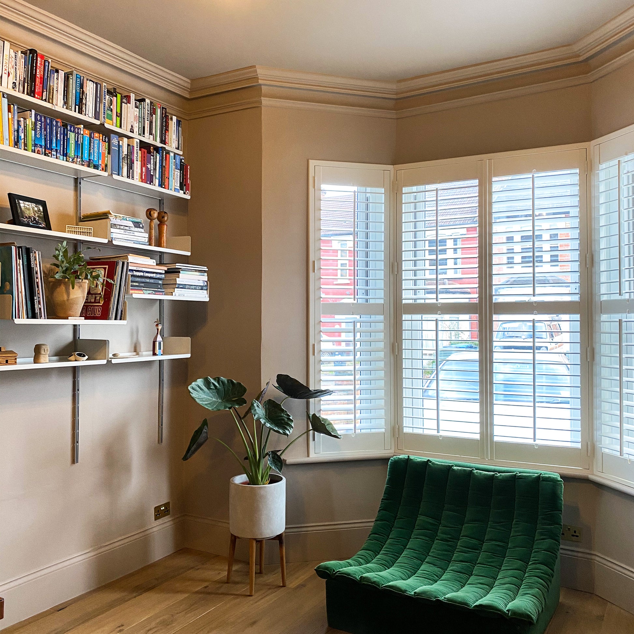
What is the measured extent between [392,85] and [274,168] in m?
0.90

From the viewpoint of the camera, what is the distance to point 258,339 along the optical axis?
3.29 m

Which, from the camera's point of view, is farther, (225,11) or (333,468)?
(333,468)

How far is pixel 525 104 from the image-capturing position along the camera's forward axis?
3.20 metres

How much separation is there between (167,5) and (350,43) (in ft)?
3.07

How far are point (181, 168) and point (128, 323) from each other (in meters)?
0.96

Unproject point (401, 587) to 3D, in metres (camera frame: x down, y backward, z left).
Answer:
(1.15, -2.38, -0.36)

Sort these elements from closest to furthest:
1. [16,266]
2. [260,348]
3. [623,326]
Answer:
[16,266] → [623,326] → [260,348]

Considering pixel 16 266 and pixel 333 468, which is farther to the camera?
pixel 333 468

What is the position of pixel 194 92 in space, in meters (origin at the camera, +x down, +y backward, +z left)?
(-1.39, -3.48, 0.76)

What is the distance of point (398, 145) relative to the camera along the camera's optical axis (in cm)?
356

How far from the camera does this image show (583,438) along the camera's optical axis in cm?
297

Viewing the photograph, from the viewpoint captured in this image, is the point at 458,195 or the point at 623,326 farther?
the point at 458,195

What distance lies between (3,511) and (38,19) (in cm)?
227

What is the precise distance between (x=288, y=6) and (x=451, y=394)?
221 cm

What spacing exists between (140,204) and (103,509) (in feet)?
5.64

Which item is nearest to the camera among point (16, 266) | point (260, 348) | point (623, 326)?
point (16, 266)

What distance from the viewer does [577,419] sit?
2975 millimetres

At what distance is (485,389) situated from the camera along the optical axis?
318 cm

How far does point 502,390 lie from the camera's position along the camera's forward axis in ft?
10.3

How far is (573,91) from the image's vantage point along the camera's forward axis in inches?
121

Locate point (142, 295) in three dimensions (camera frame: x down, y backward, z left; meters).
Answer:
(-0.11, -2.92, 0.91)

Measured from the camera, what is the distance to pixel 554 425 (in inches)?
119
